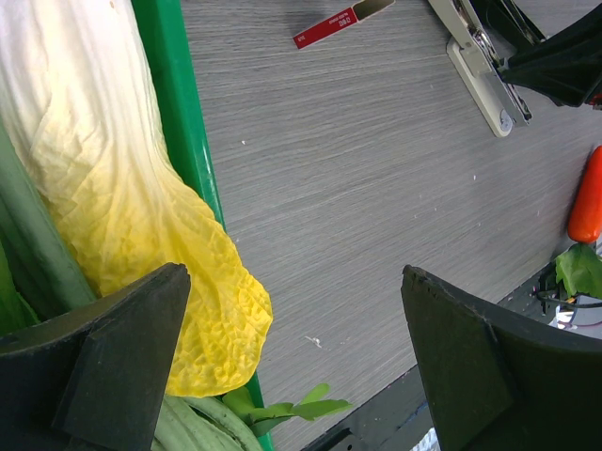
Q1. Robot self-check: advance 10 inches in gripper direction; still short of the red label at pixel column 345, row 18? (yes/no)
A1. No.

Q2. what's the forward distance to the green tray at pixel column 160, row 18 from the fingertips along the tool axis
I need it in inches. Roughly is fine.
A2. 4 inches.

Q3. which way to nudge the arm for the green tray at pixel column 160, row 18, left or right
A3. Left.

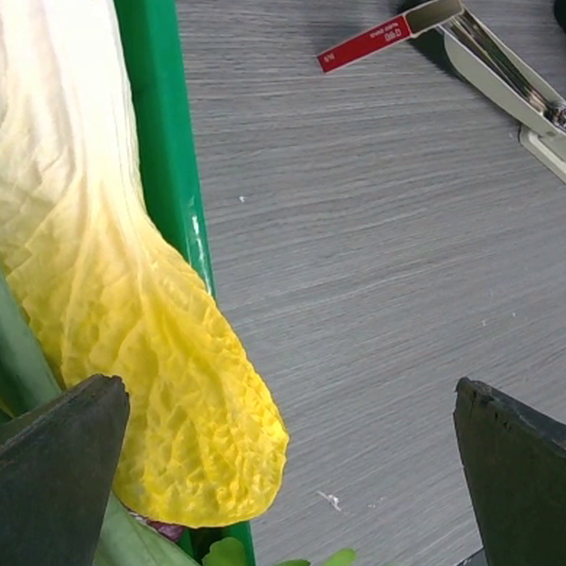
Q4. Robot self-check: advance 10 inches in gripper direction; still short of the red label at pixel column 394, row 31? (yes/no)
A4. No.

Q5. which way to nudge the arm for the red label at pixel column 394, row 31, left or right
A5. Right.

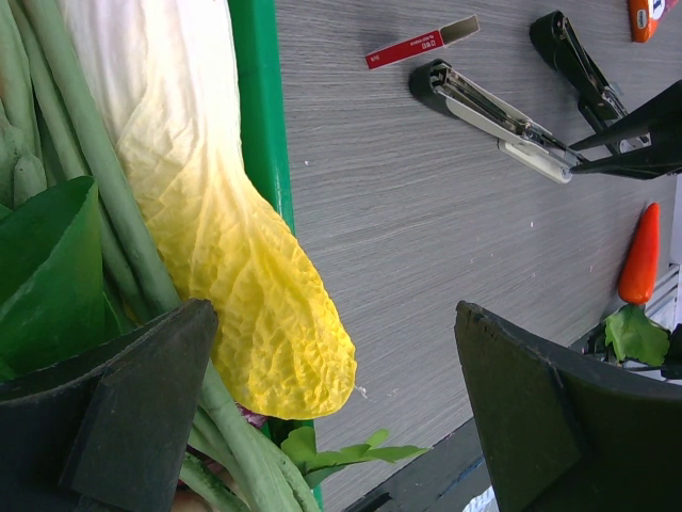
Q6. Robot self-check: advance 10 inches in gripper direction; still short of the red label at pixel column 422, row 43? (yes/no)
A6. No.

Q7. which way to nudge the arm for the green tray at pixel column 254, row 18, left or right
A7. Left.

